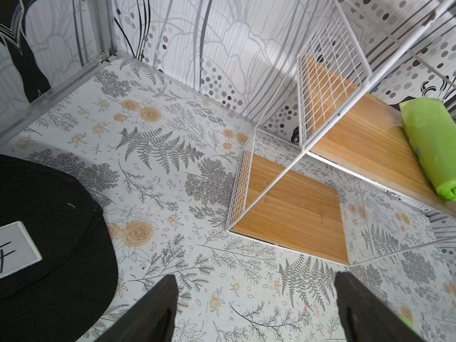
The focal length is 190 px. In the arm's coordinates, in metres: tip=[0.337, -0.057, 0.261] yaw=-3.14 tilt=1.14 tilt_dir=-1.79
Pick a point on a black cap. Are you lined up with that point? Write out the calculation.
Black cap: at (37, 222)
Where the gripper would land if lowered vertically: (179, 306)
Offset right in the image ≈ -0.172 m
Offset up in the image ≈ 0.065 m
Image right, in the arm's axes = (cos(yaw), sin(yaw)) = (cos(-3.14), sin(-3.14)) = (-1.000, -0.002)
Image up, in the arm's axes = (-sin(yaw), cos(yaw)) = (0.002, -1.000)
Move = offset right × image right + offset up × image up = -0.172 × (-1.000, -0.002) + 0.065 × (0.002, -1.000) = (0.172, -0.065) m
New position = tip + move = (0.337, -0.057) + (0.172, -0.065) = (0.509, -0.122) m
Distance to move = √(0.172² + (-0.065)²) = 0.184 m
Lined up (within 0.02 m)? 0.184 ≥ 0.02, so no
